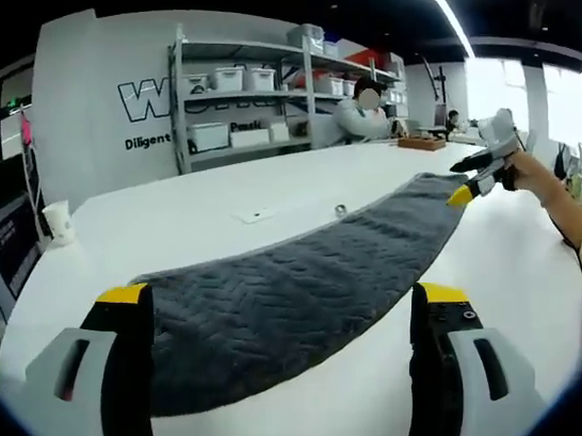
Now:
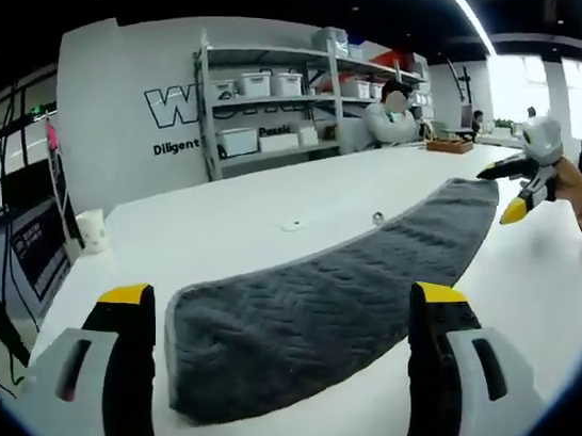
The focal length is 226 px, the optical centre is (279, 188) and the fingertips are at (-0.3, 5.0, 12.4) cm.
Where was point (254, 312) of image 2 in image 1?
[202, 303]
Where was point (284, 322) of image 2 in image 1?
[231, 314]
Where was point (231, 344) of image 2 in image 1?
[178, 334]
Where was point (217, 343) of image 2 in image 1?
[165, 333]
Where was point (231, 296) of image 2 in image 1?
[181, 286]
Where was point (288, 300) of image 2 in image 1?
[238, 291]
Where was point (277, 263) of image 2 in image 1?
[233, 254]
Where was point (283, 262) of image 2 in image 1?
[238, 253]
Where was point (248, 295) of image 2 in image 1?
[198, 286]
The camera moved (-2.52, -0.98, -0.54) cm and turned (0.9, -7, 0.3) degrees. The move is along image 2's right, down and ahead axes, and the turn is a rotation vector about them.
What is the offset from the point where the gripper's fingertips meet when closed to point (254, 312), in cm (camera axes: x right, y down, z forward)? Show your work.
In image 1: (202, 303)
Lens distortion: too large to triangulate
Depth ≈ 20.3 cm
Right of the camera ≈ -2.5 cm
Down from the camera ≈ 12.6 cm
Offset = (right, down, depth) − fingertips = (-2.5, 12.6, 20.3) − (-0.3, 5.0, 12.4) = (-2.2, 7.6, 7.9) cm
Between the fingers? no
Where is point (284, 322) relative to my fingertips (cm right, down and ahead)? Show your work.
In image 1: (231, 314)
Lens distortion: too large to triangulate
Depth ≈ 18.9 cm
Right of the camera ≈ 0.5 cm
Down from the camera ≈ 12.9 cm
Offset = (right, down, depth) − fingertips = (0.5, 12.9, 18.9) − (-0.3, 5.0, 12.4) = (0.8, 7.9, 6.5) cm
Between the fingers? no
